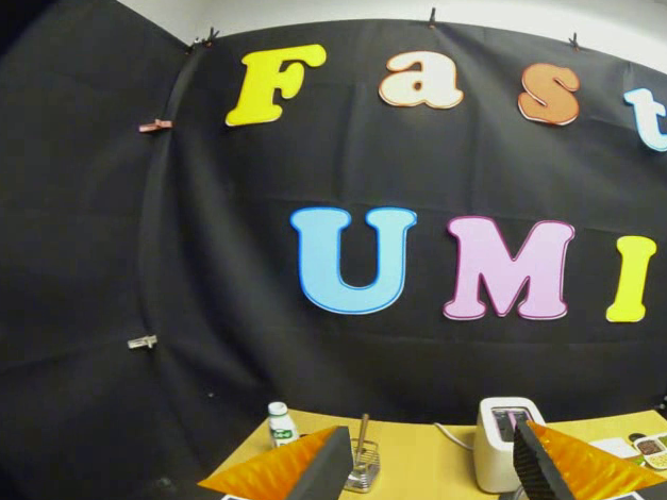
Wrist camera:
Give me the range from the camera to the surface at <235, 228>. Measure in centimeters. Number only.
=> 98.0
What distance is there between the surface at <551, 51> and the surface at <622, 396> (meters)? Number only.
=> 1.345
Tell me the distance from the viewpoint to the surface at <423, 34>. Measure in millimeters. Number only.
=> 878
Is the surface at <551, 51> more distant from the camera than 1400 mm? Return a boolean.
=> False
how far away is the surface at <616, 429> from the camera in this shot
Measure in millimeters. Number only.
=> 522
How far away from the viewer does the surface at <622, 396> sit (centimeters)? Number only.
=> 68.3
